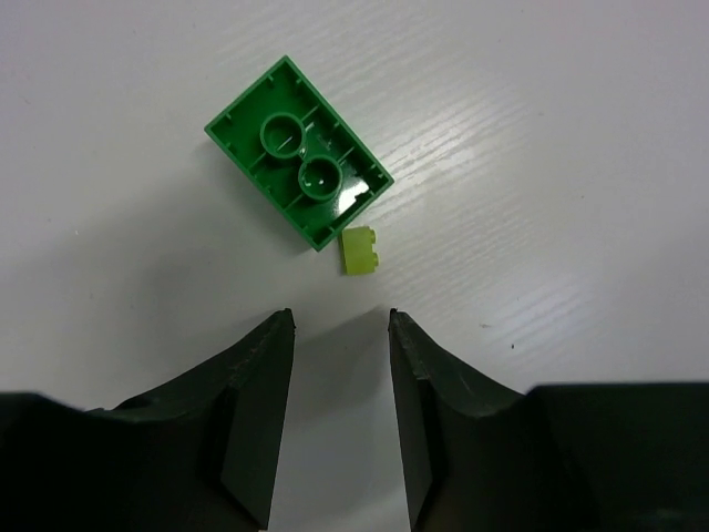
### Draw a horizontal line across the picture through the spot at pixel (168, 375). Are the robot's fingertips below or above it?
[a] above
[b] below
a

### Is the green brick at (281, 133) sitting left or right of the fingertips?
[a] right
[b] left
b

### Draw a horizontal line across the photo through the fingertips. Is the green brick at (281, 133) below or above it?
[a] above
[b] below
a

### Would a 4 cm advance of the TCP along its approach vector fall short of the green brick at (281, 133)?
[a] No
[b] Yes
a

